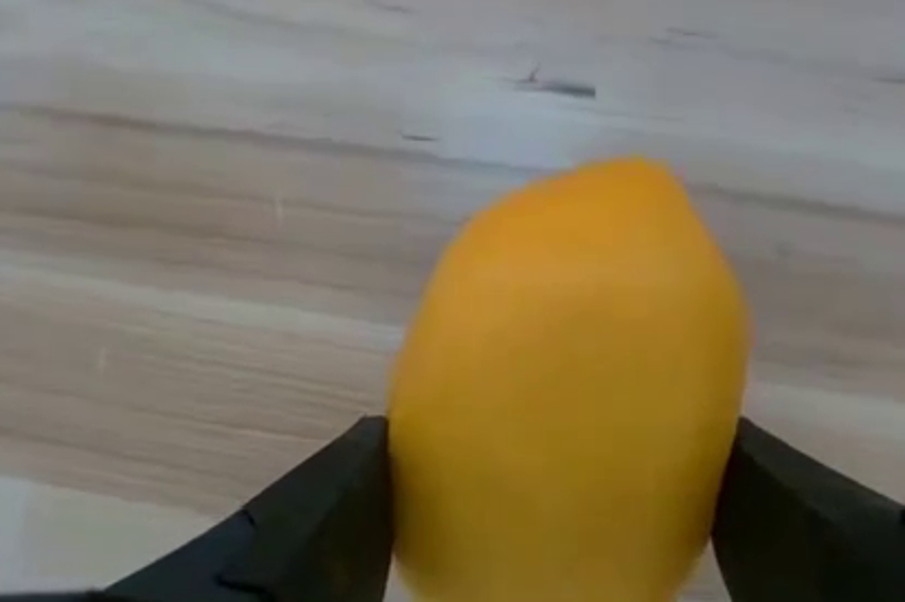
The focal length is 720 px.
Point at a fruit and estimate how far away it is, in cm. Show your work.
Pixel: (567, 387)
Edge pixels: (397, 367), (727, 449)
Apparent size = sqrt((727 - 397)^2 + (449 - 367)^2) = 340 px
Real size ≈ 4.6 cm
Depth = focal length * real size / apparent size = 720 * 4.6 / 340 = 9.7 cm
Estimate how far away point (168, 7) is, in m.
0.14
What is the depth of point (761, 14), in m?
0.14
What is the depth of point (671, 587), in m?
0.10
